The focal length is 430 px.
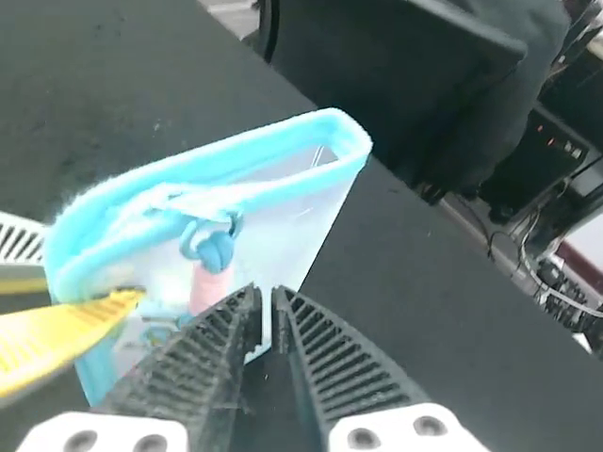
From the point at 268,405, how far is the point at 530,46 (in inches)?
20.87

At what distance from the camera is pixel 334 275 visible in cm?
38.4

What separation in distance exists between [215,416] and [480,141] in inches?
26.03

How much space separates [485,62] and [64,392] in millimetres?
555

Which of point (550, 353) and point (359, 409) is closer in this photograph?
point (359, 409)

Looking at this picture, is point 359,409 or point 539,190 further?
point 539,190

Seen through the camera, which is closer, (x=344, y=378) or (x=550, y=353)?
(x=344, y=378)

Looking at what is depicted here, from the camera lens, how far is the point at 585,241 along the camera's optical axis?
4.498 feet

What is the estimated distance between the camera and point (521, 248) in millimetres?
1360

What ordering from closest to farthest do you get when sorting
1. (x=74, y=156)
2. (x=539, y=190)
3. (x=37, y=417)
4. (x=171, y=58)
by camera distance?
(x=37, y=417) < (x=74, y=156) < (x=171, y=58) < (x=539, y=190)

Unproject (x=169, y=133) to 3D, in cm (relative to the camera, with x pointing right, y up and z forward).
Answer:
(-12.4, 8.7, 41.7)

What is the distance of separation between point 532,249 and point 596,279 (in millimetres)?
239

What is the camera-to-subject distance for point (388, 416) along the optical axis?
0.261 ft

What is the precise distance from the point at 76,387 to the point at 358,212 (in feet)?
0.933

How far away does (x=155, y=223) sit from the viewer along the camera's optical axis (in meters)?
0.152

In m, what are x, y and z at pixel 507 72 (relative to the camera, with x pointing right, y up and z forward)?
(0.266, 0.188, 0.541)

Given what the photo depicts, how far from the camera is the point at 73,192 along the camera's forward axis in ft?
1.148

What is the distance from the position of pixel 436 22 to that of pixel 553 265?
3.647 feet

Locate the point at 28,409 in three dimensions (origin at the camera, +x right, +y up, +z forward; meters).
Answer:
(-0.163, -0.114, 0.260)

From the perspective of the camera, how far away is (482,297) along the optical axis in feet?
1.397

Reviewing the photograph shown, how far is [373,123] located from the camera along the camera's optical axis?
2.289ft

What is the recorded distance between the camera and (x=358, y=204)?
0.441 meters

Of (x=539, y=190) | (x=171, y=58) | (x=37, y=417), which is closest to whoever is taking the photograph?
(x=37, y=417)
